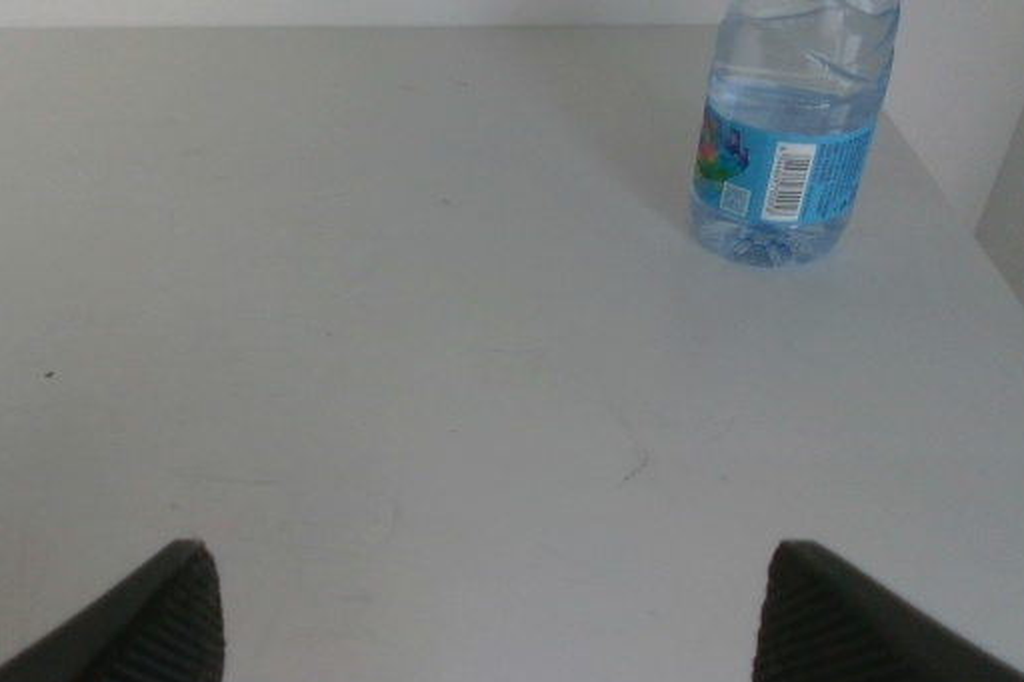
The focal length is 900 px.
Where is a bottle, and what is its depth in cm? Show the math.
Location: (799, 77)
Opposite edges: (705, 114), (871, 140)
Apparent span = √((871 − 705)² + (140 − 114)²) = 168 px
Physical span ≈ 6.1 cm
Depth = focal length × physical span ÷ apparent span = 900 × 6.1 ÷ 168 = 32.7 cm
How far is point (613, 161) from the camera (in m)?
0.452
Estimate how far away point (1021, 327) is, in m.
0.348
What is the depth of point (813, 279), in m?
0.374
